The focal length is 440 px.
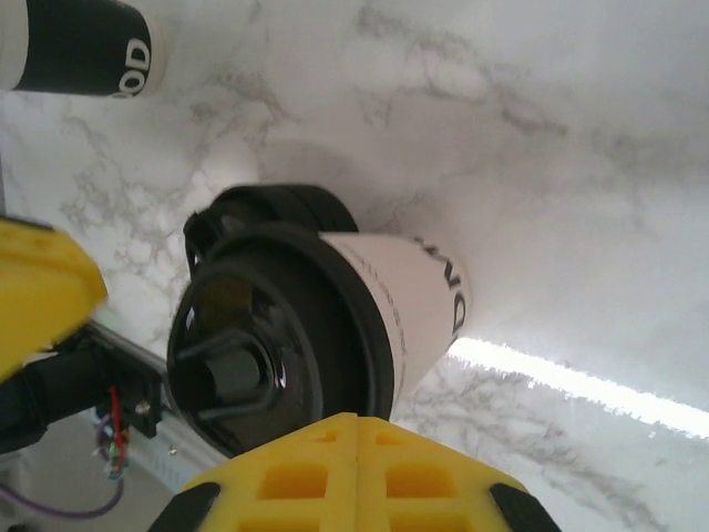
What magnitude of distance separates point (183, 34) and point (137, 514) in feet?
1.605

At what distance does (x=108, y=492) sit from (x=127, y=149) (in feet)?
1.352

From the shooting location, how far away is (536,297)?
0.200m

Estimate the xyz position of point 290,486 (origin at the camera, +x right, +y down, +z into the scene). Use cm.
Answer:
(-1.1, 3.6, 7.2)

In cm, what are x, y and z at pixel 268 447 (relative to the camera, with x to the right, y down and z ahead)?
(-1.5, 3.1, 7.6)

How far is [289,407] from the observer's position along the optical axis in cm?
12.4

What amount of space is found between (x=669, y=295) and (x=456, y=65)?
5.33 inches

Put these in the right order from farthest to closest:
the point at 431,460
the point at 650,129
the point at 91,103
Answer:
1. the point at 91,103
2. the point at 650,129
3. the point at 431,460

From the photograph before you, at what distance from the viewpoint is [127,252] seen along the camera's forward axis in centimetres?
40.4

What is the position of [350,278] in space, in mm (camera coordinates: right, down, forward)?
(-1, 3, 127)

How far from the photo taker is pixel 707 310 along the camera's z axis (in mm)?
165

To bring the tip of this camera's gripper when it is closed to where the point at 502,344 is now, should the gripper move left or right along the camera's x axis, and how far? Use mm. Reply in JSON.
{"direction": "right", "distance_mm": 72}

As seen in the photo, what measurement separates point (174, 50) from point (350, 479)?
34.8cm

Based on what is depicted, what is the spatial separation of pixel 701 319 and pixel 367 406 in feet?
0.454

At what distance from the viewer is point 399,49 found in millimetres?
220

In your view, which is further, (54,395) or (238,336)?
(54,395)

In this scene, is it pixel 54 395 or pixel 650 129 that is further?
pixel 54 395

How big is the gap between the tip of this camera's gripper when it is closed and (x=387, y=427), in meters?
0.012

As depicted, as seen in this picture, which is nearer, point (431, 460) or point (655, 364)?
point (431, 460)

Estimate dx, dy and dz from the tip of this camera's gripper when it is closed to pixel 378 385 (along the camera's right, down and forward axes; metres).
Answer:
(0.006, -0.003, 0.030)

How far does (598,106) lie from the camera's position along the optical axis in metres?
0.175

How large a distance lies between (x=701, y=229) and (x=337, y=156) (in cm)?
17.4

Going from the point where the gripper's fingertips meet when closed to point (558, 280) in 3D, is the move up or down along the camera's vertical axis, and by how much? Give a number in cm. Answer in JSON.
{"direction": "up", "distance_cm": 3.1}

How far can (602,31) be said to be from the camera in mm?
171

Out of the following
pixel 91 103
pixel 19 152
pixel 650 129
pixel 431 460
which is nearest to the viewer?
pixel 431 460

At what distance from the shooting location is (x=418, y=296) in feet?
0.515

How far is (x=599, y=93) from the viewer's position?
6.85 inches
